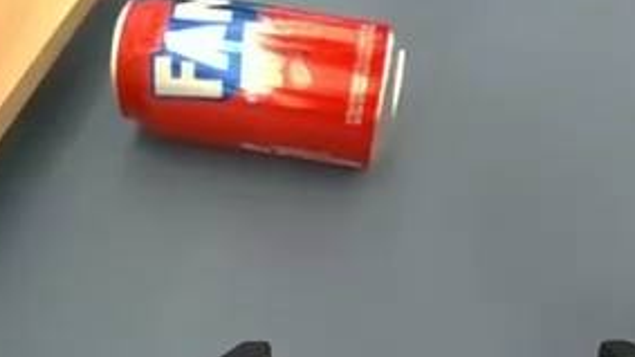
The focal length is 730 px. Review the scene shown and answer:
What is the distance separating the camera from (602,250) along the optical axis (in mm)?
325

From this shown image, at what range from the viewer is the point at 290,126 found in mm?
307

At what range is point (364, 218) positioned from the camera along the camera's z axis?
328 millimetres

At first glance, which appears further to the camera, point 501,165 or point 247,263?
point 501,165

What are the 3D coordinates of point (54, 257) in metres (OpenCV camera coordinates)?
(-0.108, 0.033, 0.305)

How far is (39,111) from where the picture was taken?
0.36m

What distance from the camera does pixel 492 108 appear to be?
1.257 feet

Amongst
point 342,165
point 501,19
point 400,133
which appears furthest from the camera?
point 501,19

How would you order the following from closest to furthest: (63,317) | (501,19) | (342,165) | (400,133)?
(63,317), (342,165), (400,133), (501,19)

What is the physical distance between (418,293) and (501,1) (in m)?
0.22

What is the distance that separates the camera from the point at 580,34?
1.418 ft

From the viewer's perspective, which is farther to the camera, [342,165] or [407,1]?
[407,1]

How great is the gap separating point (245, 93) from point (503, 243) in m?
0.13

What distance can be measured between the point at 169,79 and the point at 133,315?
0.10m

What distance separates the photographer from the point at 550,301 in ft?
1.00

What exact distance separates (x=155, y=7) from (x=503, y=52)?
0.20 m

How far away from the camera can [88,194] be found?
328 mm

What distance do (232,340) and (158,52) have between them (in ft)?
0.39

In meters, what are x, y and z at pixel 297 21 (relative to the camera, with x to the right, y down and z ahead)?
(-0.008, -0.064, 0.309)

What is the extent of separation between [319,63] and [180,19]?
2.35 inches

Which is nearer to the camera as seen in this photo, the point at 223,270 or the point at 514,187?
the point at 223,270

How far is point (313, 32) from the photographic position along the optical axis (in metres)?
0.30

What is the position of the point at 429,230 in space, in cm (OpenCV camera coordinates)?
(5.1, 2.4, 32.7)
